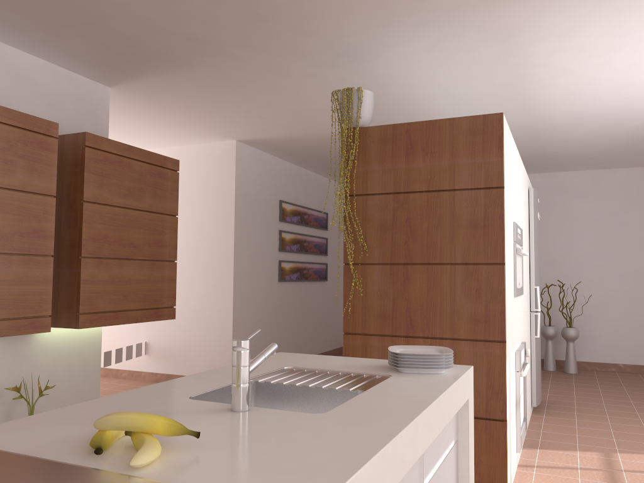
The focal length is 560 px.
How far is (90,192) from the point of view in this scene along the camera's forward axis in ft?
11.3

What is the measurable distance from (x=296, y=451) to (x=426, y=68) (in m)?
3.13

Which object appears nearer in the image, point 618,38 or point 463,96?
point 618,38

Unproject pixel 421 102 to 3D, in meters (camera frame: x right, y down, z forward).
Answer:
(0.78, -1.09, 4.37)

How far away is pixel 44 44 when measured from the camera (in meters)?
3.33

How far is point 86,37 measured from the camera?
3.23 m

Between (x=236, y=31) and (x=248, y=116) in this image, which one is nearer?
(x=236, y=31)

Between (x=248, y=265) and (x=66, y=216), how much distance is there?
101 inches

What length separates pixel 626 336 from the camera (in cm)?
678

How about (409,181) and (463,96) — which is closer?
(409,181)

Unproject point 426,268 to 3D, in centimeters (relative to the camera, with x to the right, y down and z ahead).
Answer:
(57, 15, 305)

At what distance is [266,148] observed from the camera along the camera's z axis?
5.99m

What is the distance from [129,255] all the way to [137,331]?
2536 millimetres

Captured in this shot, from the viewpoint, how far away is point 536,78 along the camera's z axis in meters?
3.84

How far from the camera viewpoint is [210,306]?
18.5 feet

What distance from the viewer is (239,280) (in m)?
5.67

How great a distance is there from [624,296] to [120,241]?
19.5 ft

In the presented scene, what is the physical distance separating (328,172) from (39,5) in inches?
187

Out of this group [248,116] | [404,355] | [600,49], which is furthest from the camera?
[248,116]

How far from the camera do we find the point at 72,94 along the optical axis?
3.78 metres

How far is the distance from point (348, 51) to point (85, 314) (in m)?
2.27

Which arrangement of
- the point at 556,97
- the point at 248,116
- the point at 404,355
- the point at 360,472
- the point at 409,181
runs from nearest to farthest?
the point at 360,472, the point at 404,355, the point at 409,181, the point at 556,97, the point at 248,116

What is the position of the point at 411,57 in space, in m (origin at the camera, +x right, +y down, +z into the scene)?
(0.56, -1.15, 3.49)
